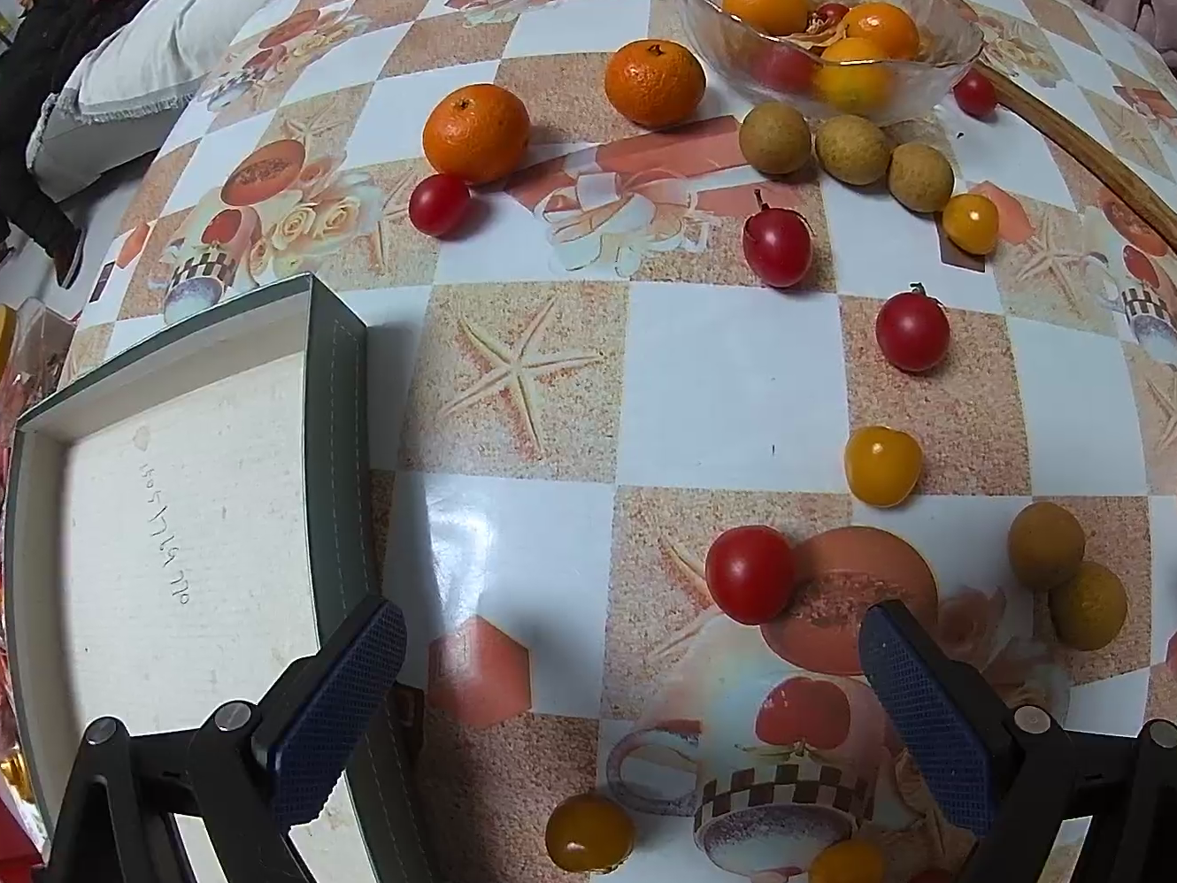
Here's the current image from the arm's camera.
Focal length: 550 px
What's the red cherry tomato located at (749, 559)'s width, in cm? No need to be exact.
~2 cm
Distance between the small yellow tomato located at (881, 459) and the red cherry tomato located at (749, 559) please
Answer in cm. No need to be exact.
~4 cm
Tell me the distance from the viewpoint to the small yellow tomato located at (881, 459). Answer in cm. No need to be exact.
~13 cm
